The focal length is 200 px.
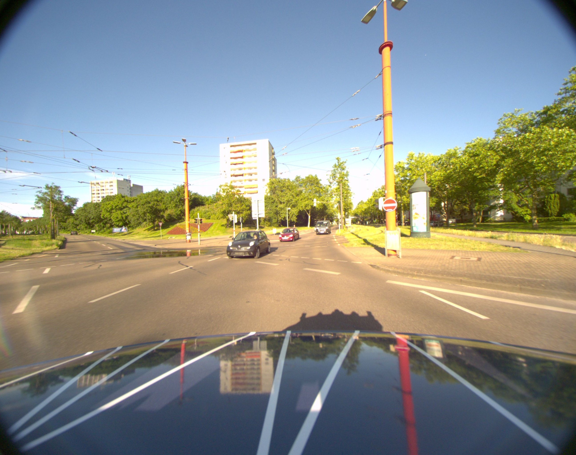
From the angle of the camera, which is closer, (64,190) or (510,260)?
(510,260)

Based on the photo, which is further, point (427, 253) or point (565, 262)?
point (427, 253)

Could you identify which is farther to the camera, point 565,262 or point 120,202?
point 120,202

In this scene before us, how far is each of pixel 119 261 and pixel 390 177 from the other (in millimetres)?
45389

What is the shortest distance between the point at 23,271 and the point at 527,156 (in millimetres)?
39047

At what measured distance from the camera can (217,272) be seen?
26.0ft

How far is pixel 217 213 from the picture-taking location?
179 ft

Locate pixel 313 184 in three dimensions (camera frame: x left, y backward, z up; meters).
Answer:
(-8.63, -71.94, 15.97)

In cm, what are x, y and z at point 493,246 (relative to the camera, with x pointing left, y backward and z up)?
(-1164, -1154, -97)

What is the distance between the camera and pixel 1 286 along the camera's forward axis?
6473mm

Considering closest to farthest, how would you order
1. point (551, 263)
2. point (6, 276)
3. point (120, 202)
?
1. point (551, 263)
2. point (6, 276)
3. point (120, 202)

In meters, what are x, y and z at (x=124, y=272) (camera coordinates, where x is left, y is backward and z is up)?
(6.75, -8.27, -1.76)

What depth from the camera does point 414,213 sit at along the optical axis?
17.6m

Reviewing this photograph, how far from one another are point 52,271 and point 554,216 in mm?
68491

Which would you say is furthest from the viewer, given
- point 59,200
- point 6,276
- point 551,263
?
point 59,200

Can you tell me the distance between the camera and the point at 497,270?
672 centimetres

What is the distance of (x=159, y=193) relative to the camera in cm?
6771

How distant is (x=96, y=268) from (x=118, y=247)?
1468cm

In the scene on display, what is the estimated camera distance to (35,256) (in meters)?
14.8

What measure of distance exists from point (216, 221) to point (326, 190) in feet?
101

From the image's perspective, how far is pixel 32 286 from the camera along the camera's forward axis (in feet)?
21.2

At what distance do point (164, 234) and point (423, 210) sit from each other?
47.5 m

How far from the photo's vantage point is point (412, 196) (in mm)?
17716
